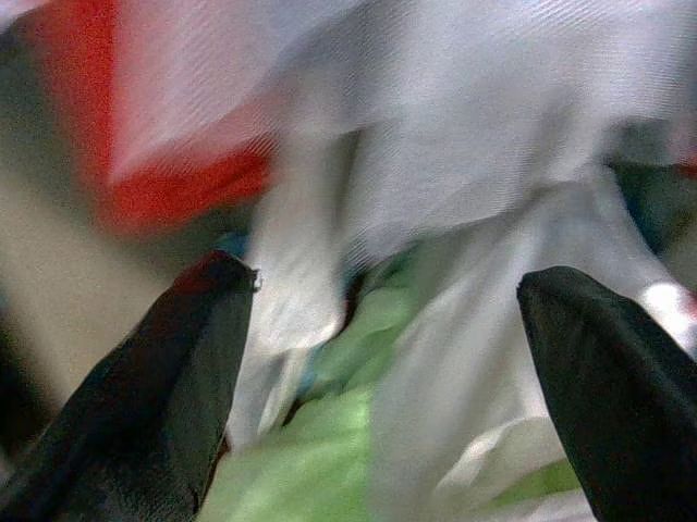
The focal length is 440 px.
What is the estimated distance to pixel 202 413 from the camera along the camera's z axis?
71mm

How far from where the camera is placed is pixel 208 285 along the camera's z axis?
0.081 meters

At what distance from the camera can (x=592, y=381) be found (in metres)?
0.074

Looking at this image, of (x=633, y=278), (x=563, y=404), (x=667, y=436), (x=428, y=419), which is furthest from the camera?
(x=428, y=419)

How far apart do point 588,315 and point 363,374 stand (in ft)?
1.075

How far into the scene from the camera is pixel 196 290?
0.078 meters

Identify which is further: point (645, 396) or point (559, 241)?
point (559, 241)

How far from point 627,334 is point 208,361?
0.067 meters

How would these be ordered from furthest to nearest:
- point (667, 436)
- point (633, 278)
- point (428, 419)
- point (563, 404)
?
point (428, 419) > point (633, 278) > point (563, 404) > point (667, 436)

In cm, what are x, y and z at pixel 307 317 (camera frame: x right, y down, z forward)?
(-2.6, 3.9, 28.2)

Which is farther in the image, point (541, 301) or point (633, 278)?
point (633, 278)

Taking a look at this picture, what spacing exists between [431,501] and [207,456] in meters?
0.235

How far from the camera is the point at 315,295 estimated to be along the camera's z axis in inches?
10.87

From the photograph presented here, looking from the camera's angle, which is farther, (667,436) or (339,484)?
(339,484)

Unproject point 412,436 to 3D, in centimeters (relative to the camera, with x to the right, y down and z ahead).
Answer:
(4.4, 12.5, 30.4)

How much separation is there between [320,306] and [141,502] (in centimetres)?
22.6

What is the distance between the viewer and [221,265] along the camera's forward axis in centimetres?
9.2

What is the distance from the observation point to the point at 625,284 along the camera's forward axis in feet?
0.687

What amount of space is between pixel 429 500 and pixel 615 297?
23.8cm

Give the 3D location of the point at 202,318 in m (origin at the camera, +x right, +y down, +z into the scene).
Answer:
(-0.023, 0.010, 0.071)

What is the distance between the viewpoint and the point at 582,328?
7.7 cm

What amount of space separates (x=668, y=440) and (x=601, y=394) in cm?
1.3

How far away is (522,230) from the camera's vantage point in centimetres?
28.1
